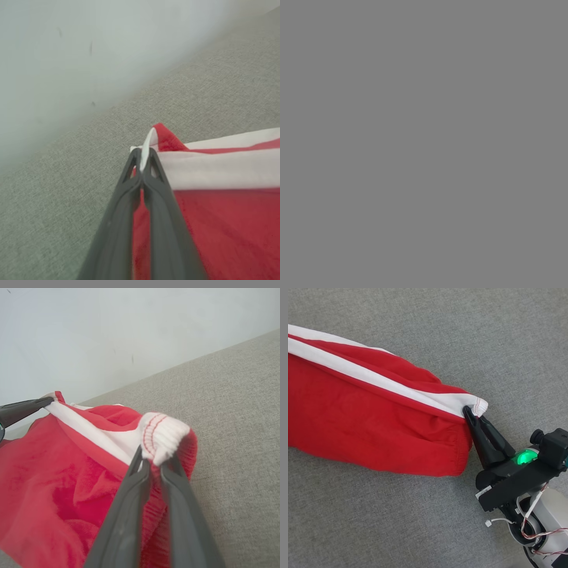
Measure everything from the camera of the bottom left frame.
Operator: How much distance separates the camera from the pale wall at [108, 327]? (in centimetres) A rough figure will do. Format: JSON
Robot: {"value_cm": 48}
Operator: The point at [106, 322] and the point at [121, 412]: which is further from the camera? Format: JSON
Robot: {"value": "point at [106, 322]"}
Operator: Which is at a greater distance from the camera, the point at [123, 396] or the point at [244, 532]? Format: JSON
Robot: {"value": "point at [123, 396]"}
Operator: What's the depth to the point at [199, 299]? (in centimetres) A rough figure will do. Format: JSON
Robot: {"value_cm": 41}
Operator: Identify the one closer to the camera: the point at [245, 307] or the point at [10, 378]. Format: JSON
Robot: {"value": "point at [245, 307]"}
